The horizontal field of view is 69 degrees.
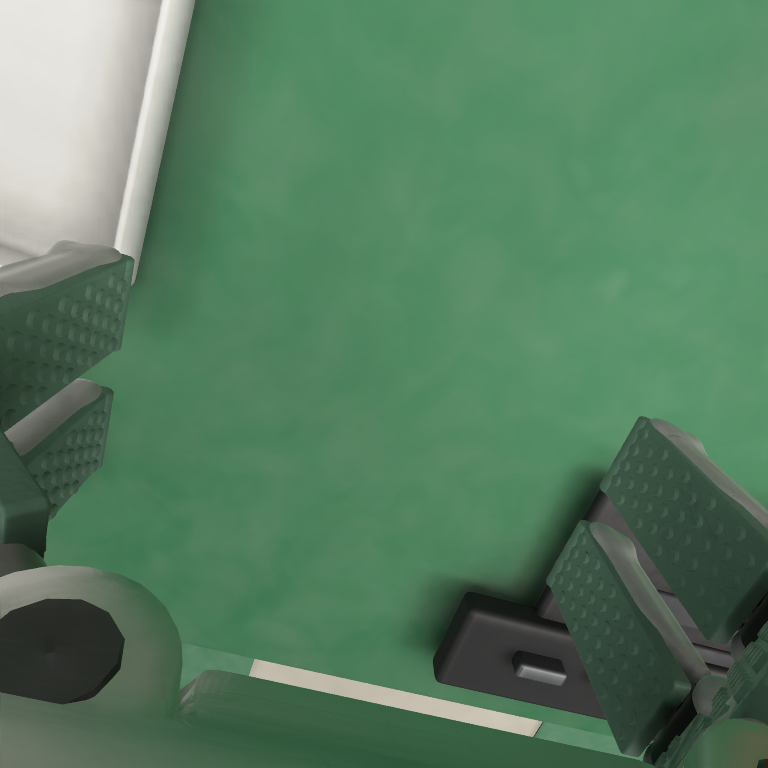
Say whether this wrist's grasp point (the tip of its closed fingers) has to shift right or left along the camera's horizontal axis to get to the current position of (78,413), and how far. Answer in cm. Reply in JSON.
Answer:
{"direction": "left", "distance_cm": 5.6}

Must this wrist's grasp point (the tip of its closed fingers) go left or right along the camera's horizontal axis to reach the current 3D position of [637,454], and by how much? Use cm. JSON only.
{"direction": "right", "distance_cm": 6.0}

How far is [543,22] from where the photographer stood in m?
0.268

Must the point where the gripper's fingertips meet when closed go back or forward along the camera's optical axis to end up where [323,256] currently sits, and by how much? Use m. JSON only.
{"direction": "forward", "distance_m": 0.179}

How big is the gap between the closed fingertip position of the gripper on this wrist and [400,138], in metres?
0.209

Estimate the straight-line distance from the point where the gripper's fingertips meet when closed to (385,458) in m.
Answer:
0.231

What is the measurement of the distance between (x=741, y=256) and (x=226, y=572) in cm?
37.6

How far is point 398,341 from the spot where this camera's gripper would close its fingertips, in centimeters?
20.2

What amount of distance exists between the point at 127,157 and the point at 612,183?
25.0 cm

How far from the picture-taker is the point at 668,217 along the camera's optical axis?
0.304 meters

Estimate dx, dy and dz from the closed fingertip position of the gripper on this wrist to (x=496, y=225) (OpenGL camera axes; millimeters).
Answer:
(65, 98, -175)

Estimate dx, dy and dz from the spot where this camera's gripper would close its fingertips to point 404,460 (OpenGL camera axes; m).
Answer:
(0.017, -0.036, -0.229)

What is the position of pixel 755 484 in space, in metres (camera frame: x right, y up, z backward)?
(0.246, -0.067, -0.371)

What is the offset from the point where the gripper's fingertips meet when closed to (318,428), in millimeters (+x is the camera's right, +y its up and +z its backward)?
(-37, -15, -219)

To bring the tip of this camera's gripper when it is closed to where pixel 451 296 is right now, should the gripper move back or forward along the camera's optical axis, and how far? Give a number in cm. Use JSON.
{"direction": "forward", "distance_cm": 18.9}

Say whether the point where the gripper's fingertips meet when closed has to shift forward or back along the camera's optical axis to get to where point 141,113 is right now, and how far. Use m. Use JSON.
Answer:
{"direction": "forward", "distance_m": 0.119}

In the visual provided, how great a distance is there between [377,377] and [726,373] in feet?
0.694

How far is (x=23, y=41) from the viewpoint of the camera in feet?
0.860

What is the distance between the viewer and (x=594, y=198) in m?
0.299

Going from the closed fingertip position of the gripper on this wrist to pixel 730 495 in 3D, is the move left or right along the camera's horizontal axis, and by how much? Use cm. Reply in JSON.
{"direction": "right", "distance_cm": 6.5}
